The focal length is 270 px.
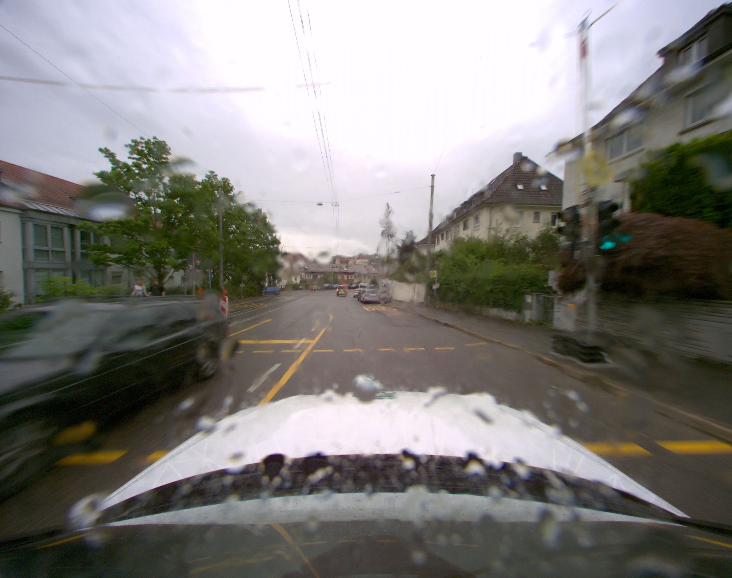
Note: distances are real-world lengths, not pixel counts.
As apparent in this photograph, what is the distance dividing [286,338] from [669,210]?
10.6 m

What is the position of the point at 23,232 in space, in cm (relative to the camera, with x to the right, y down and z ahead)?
(-2005, -315, 1580)

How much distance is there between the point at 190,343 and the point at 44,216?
2127cm

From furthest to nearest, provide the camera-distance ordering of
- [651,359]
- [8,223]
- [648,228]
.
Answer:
1. [8,223]
2. [648,228]
3. [651,359]

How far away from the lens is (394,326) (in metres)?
11.1

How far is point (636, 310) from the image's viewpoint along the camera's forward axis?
6209mm

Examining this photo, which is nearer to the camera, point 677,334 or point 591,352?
point 591,352

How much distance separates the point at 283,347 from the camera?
24.9ft

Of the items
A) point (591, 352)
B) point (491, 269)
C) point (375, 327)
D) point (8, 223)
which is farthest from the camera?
point (8, 223)

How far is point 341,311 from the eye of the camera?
62.9ft

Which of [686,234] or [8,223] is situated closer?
[686,234]

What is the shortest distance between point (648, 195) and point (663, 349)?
370 cm

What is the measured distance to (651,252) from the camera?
5.18 metres

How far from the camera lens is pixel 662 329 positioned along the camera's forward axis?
223 inches

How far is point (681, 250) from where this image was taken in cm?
497

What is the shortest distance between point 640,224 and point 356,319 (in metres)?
11.1

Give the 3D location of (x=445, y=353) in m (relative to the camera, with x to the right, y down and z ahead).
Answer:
(1.80, 1.57, 6.64)

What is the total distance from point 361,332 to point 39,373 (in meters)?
7.89

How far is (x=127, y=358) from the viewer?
3137 mm

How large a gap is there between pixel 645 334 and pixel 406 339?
5537mm

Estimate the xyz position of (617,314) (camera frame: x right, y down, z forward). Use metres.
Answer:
(5.98, 0.64, 6.66)

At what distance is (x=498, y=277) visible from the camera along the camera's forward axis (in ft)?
38.5

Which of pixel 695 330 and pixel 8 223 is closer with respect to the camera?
pixel 695 330
